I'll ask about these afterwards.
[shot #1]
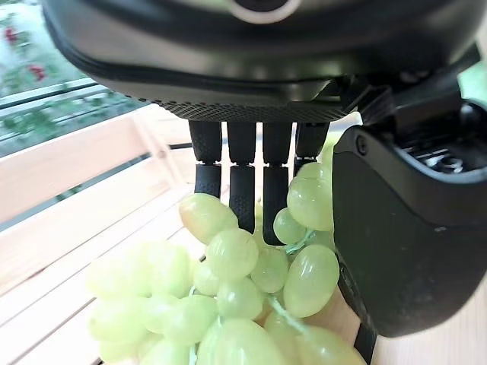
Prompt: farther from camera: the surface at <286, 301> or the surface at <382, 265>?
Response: Of the two, the surface at <286, 301> and the surface at <382, 265>, the farther is the surface at <286, 301>.

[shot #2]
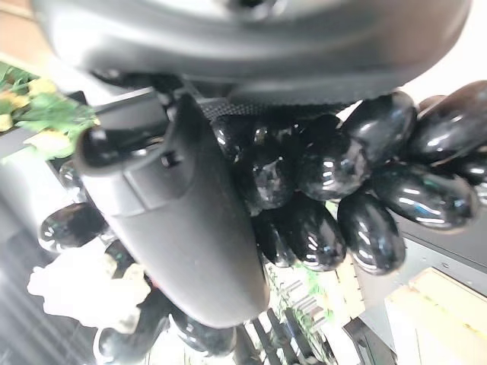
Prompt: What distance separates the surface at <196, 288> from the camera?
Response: From the viewpoint of this photo, the surface at <196, 288> is 8 centimetres away.

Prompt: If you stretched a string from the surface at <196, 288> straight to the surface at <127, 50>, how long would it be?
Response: The Euclidean distance from the surface at <196, 288> to the surface at <127, 50> measures 7 centimetres.

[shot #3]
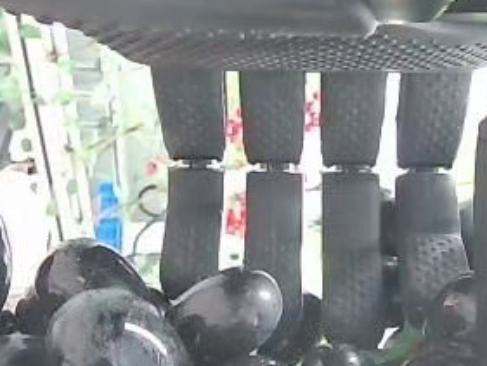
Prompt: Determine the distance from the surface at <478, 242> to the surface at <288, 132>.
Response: Taking depth into account, the surface at <478, 242> and the surface at <288, 132> are 7 centimetres apart.

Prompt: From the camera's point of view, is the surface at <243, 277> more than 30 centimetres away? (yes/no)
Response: No.

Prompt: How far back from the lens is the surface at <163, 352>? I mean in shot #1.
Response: From the lens, the surface at <163, 352> is about 10 centimetres away.

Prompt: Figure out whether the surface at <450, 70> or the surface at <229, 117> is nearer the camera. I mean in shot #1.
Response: Weighing the surface at <229, 117> against the surface at <450, 70> for camera distance, the nearer is the surface at <450, 70>.

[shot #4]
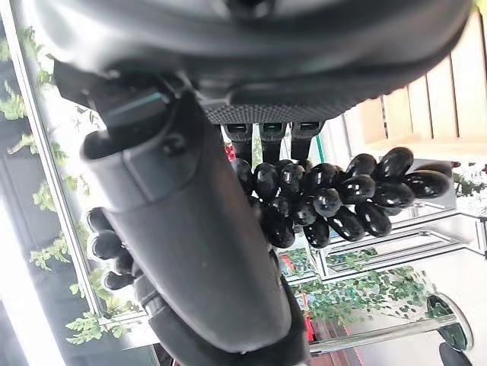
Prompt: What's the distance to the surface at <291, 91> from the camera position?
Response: By my estimate, the surface at <291, 91> is 6 centimetres from the camera.

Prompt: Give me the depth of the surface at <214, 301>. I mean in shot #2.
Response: The z-distance from the camera to the surface at <214, 301> is 9 centimetres.

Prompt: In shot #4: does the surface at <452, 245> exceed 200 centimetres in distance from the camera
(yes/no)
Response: No.

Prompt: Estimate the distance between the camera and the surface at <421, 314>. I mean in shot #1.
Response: The distance between the lens and the surface at <421, 314> is 7 centimetres.

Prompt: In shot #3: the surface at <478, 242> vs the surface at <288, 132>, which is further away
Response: Given the surface at <478, 242> and the surface at <288, 132>, the farther one from the lens is the surface at <288, 132>.

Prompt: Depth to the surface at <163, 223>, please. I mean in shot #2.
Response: The surface at <163, 223> appears at a camera distance of 6 centimetres.

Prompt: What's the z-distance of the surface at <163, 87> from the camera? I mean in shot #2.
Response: The camera is separated from the surface at <163, 87> by 6 centimetres.

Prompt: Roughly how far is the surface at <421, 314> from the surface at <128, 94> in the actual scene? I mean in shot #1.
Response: The distance of the surface at <421, 314> from the surface at <128, 94> is about 10 centimetres.

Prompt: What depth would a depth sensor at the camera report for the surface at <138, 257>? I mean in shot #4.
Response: The distance from the camera to the surface at <138, 257> is 8 centimetres.

